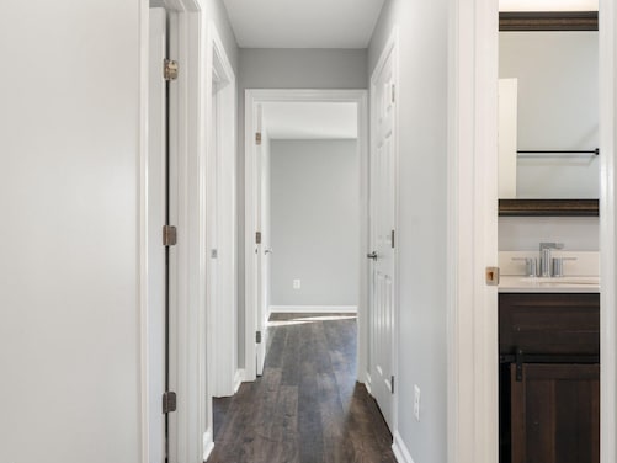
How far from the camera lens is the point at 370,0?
11.0 feet

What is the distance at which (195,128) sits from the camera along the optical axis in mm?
2565

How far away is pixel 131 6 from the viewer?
1.53 metres

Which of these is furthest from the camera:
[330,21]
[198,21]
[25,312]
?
[330,21]

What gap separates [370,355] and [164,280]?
6.36ft

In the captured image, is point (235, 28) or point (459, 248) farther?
point (235, 28)

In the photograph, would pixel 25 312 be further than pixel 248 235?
No

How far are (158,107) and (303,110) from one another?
3579 millimetres

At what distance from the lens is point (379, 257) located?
3606 mm

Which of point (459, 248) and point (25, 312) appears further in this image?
point (459, 248)

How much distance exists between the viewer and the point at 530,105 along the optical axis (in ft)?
8.06

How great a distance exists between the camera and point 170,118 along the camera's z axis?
255 centimetres

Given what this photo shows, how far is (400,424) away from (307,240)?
16.5ft

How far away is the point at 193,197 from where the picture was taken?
8.36 feet

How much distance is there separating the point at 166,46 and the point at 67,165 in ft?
5.28

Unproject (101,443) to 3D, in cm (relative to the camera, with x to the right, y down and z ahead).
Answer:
(-49, 50, 133)

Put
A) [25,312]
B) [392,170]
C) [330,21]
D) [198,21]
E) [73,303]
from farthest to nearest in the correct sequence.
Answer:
[330,21]
[392,170]
[198,21]
[73,303]
[25,312]

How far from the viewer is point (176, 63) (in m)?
2.55

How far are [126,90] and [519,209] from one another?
66.5 inches

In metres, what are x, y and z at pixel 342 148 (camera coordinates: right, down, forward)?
(0.48, -1.15, 7.68)

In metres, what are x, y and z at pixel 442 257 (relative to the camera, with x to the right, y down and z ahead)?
(0.47, 0.09, 1.93)

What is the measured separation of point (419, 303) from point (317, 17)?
2.16m

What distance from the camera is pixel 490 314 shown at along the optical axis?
1.74 m
